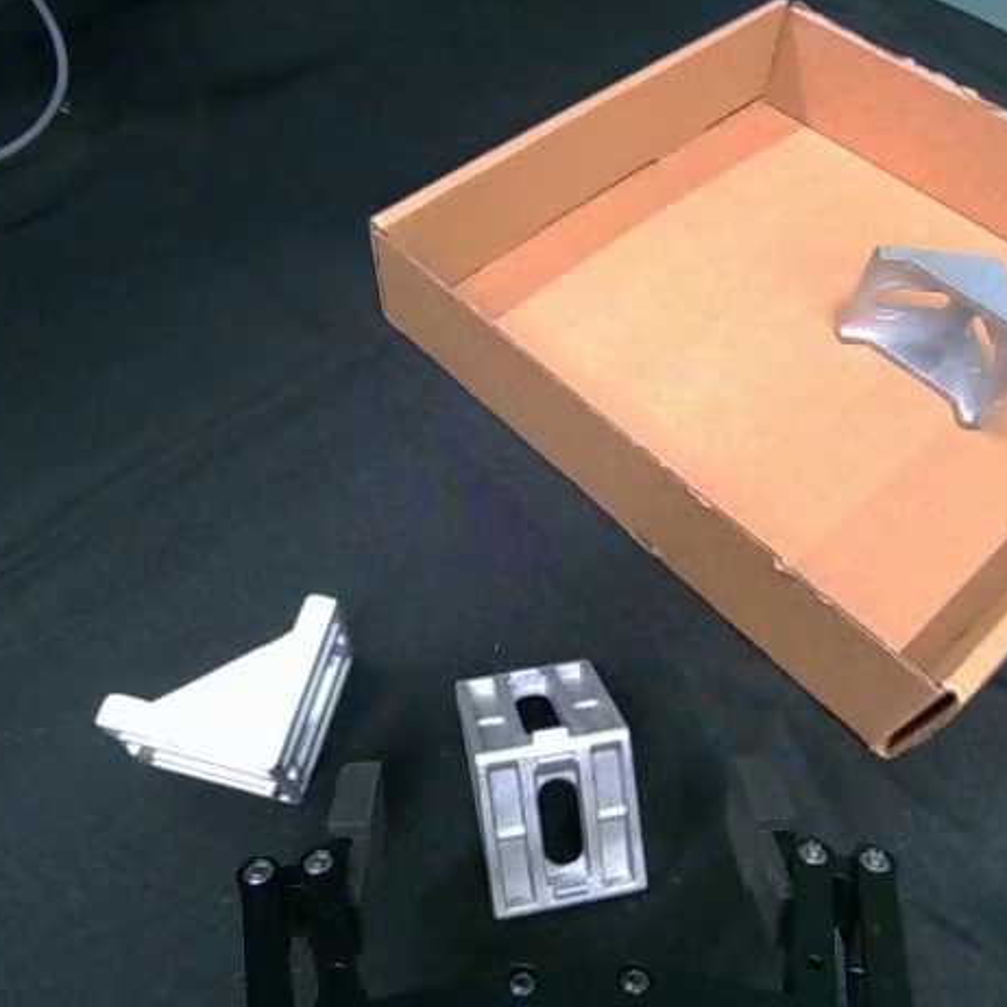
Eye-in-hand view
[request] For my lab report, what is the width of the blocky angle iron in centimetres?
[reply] Around 3.4 cm
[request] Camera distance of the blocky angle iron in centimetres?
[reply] Around 18.8 cm
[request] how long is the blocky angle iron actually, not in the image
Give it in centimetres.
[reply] Around 5.3 cm
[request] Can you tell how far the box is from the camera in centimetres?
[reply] Around 22.0 cm
